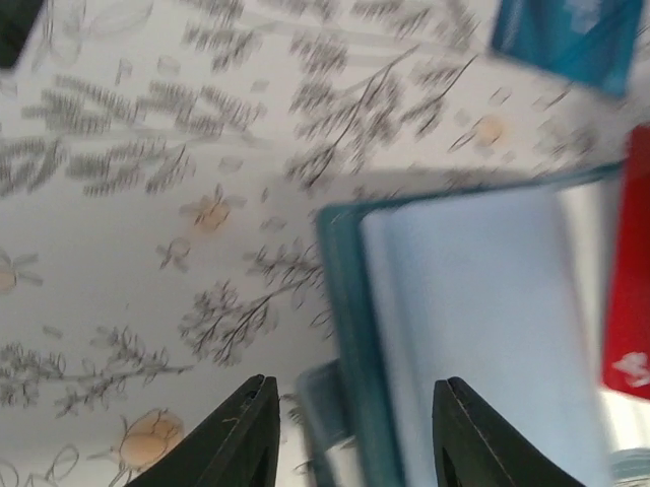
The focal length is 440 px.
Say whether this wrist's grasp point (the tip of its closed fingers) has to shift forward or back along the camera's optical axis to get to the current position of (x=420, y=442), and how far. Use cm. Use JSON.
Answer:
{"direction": "forward", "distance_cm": 2.4}

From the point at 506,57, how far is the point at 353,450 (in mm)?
140

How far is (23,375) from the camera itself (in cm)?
13.3

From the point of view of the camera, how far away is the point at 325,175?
142 millimetres

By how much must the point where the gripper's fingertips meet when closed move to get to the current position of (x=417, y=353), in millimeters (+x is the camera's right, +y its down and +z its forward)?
(19, -4, 26)

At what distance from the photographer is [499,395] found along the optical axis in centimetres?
12.9

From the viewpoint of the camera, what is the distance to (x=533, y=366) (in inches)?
5.21

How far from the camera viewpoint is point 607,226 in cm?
14.2

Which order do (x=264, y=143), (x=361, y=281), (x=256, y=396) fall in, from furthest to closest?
(x=264, y=143) → (x=361, y=281) → (x=256, y=396)

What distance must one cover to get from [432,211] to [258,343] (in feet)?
0.217

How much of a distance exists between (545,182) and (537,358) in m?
0.059

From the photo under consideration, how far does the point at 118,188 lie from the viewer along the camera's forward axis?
0.138m

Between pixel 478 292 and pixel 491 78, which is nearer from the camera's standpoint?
pixel 478 292

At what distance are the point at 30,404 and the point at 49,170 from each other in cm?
6.9

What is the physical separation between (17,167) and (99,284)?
43mm

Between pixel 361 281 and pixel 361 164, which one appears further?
pixel 361 164

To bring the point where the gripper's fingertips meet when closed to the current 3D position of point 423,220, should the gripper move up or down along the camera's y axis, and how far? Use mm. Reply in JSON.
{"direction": "up", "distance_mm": 41}

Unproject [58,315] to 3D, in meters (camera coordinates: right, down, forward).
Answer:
(-0.079, 0.021, 0.134)

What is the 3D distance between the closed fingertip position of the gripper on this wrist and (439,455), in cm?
1.9

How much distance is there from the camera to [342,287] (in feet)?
0.404

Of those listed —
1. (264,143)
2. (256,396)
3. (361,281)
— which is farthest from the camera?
(264,143)

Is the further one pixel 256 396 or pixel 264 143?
pixel 264 143

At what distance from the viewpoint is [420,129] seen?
14.5cm

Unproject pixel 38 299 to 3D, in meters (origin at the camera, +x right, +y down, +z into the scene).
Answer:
(-0.085, 0.017, 0.134)

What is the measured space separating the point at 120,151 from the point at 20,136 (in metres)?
0.029

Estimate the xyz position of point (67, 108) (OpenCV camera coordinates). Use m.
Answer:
(-0.079, -0.042, 0.139)

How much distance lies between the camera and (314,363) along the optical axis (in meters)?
0.138
